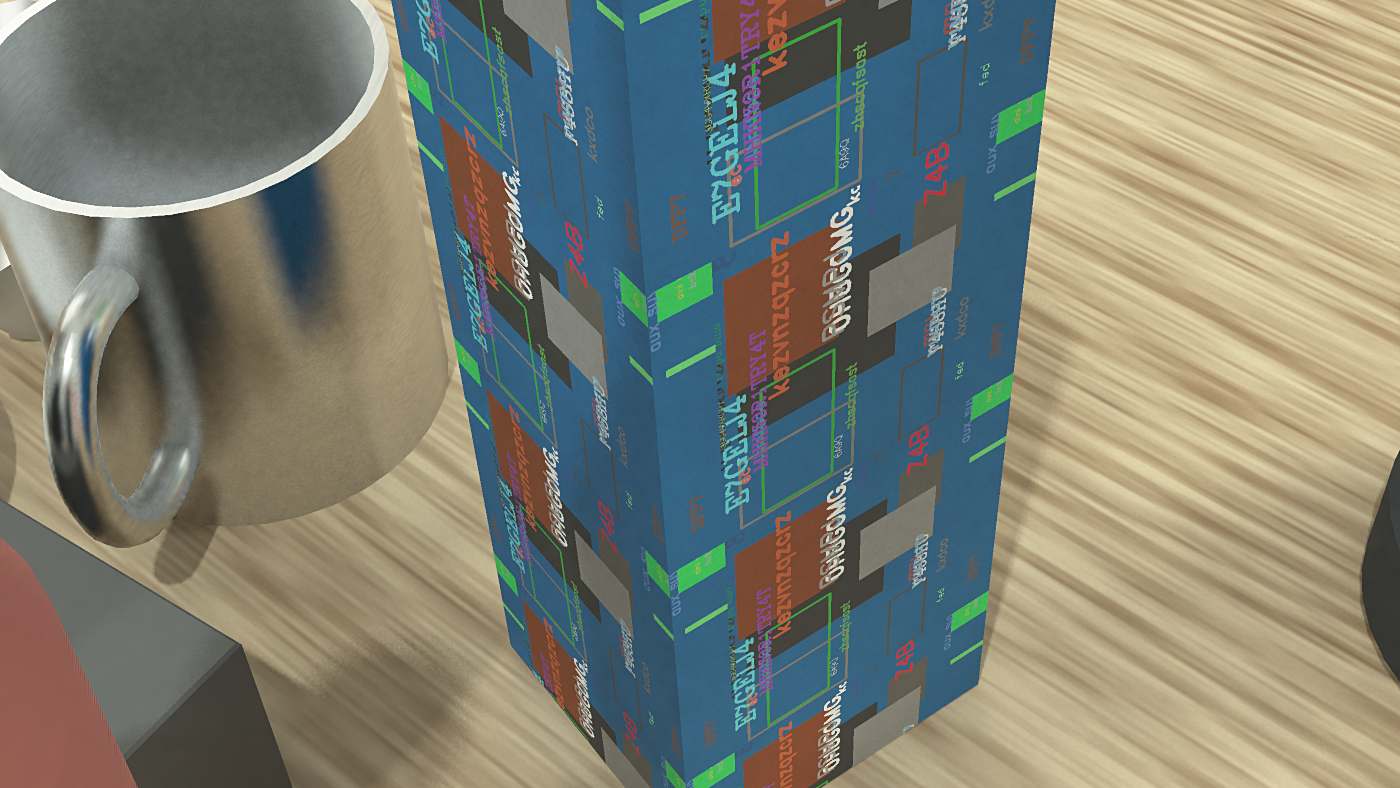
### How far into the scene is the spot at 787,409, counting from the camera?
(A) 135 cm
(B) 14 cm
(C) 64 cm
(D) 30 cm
D

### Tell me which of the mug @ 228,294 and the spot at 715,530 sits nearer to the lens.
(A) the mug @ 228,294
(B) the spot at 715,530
B

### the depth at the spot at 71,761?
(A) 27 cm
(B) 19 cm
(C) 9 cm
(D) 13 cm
B

